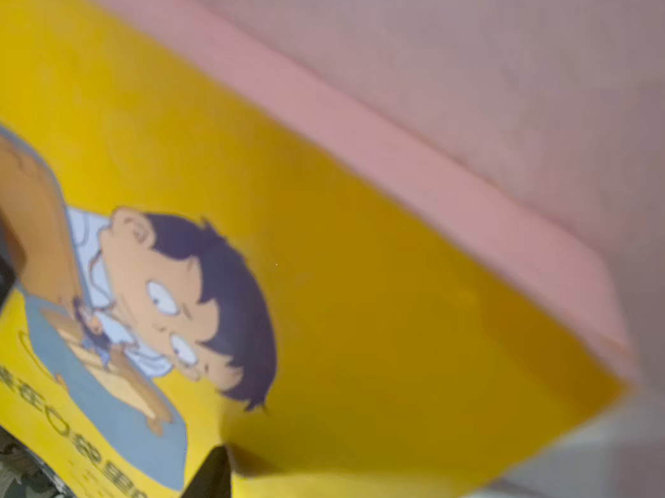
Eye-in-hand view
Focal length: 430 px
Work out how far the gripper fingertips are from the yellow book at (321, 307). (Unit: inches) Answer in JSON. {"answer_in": 1.8}
